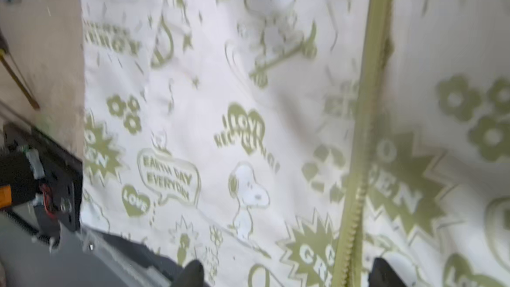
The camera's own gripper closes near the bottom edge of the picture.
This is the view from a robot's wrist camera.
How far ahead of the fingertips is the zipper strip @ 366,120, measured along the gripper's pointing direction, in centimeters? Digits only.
6.5
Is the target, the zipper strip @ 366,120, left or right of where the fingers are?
right
